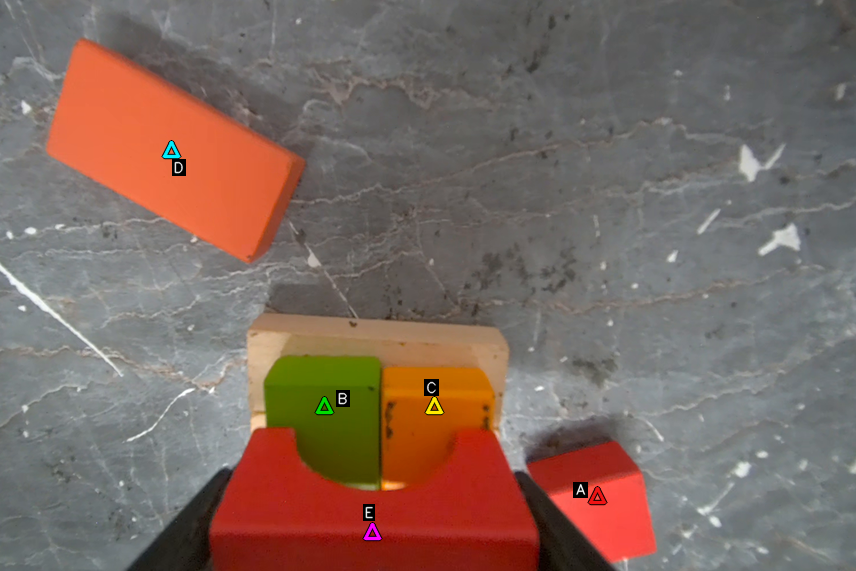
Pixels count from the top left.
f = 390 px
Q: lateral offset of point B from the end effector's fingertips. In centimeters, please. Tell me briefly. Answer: About 1.1 cm left, I think.
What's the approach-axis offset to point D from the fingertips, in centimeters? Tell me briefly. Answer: About 4.2 cm.
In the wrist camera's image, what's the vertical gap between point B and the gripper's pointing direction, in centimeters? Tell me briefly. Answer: Around 1.5 cm up, I think.
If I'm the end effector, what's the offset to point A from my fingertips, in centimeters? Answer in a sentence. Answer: The move is 6.9 cm right, 2.2 cm down and 1.3 cm forward.
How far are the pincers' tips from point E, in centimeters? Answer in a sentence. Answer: It's 2.8 cm.
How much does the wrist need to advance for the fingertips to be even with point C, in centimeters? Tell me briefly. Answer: 1.0 cm.
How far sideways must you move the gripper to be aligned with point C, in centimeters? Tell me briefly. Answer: Just about 1.6 cm right.
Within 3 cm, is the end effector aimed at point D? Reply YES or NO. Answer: NO
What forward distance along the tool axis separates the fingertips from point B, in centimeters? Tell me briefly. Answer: About 1.1 cm, forward only.
